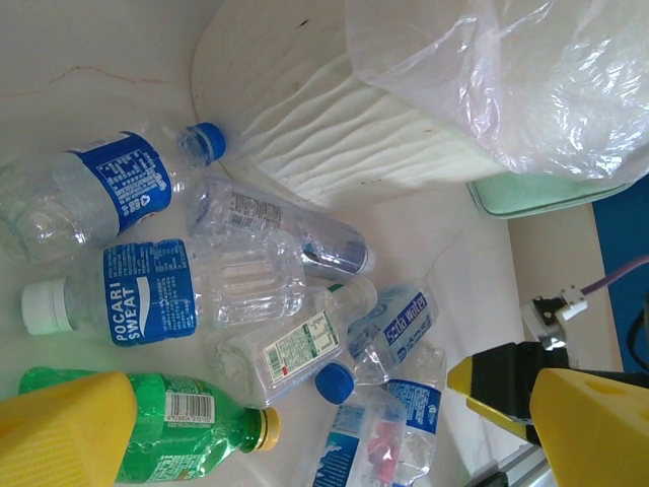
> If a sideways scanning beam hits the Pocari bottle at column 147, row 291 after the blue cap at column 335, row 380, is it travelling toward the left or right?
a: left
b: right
a: left
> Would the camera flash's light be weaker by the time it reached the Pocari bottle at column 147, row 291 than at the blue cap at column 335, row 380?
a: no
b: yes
a: no
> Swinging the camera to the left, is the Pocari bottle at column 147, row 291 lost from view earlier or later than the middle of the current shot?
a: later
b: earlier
a: later
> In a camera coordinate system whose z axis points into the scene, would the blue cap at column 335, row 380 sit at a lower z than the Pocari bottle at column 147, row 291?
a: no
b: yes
a: no
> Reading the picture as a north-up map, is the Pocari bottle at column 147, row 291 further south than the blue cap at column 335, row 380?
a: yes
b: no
b: no
